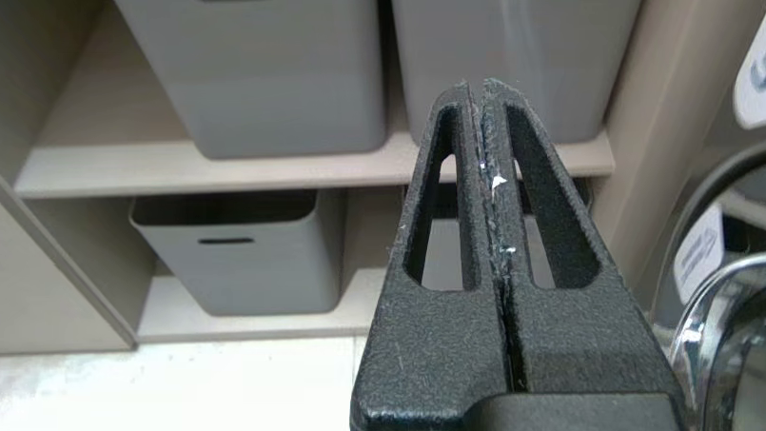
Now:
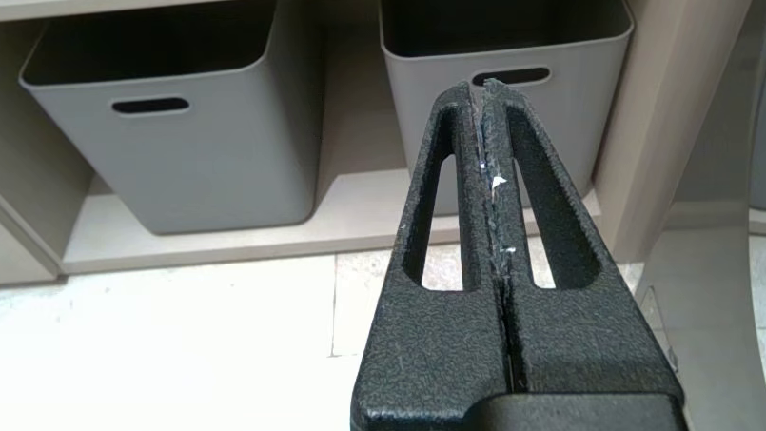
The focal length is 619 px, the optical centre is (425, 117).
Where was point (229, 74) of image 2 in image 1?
[285, 226]
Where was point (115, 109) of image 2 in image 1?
[199, 242]
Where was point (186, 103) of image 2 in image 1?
[252, 240]
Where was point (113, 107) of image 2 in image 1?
[198, 241]
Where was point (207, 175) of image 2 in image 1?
[260, 280]
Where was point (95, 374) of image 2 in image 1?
[164, 429]
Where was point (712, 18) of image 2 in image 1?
[642, 219]
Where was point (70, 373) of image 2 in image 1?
[144, 427]
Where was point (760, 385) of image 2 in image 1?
out of view
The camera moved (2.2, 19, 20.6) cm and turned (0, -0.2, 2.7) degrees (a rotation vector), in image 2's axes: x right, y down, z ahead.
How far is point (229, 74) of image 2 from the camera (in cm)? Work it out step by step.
In image 1: (285, 226)
Lens distortion: small
Without the rotation = (285, 226) rotated by (0, 0.2, -2.7) degrees = (293, 232)
Parallax in y = 232 - 74 = 158 px
Pixels from centre = 232 - 117 = 115 px
Depth = (focal length * move down - pixels from centre * move ahead) / parallax = (619 * 19 - 115 * 20.6) / 158 = (11761 - 2369) / 158 = 9392 / 158 = 59.4 cm
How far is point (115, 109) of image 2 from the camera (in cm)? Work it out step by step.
In image 1: (199, 242)
Lens distortion: small
Without the rotation = (199, 242) rotated by (0, 0.2, -2.7) degrees = (208, 252)
Parallax in y = 252 - 109 = 143 px
Pixels from centre = 252 - 117 = 135 px
Depth = (focal length * move down - pixels from centre * move ahead) / parallax = (619 * 19 - 135 * 20.6) / 143 = (11761 - 2781) / 143 = 8980 / 143 = 62.8 cm
